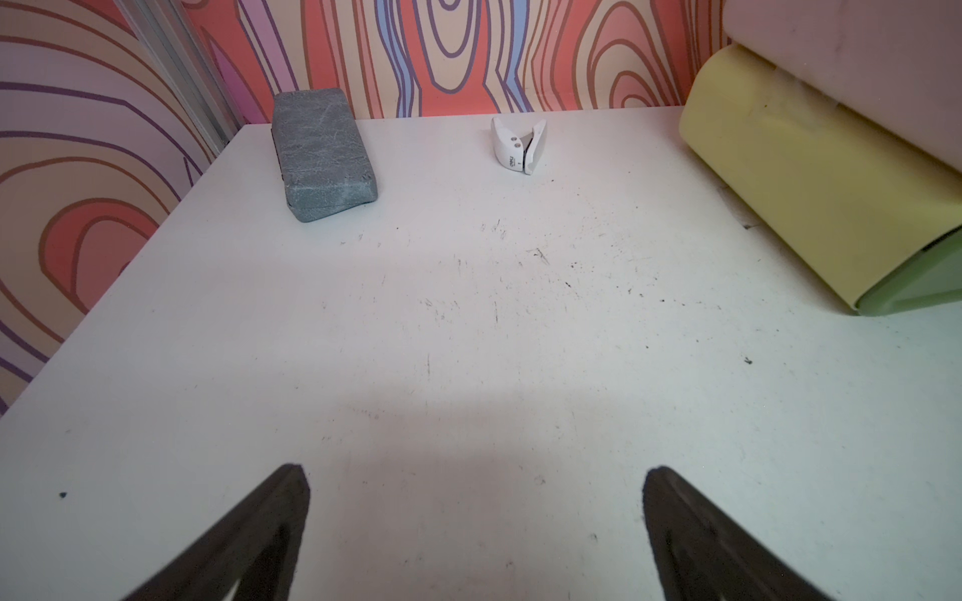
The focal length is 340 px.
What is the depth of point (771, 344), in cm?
19.3
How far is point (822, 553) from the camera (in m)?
0.136
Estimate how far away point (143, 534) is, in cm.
14.8
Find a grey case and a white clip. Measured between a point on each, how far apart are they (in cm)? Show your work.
Grey case: pixel (324, 155), depth: about 27.5 cm
White clip: pixel (520, 145), depth: about 28.9 cm
Difference in the image plane: about 16.3 cm
Depth difference = 28.9 - 27.5 = 1.4 cm
Distance = sqrt(difference in the image plane^2 + depth difference^2) = sqrt(16.3^2 + 1.4^2) = 16.4 cm
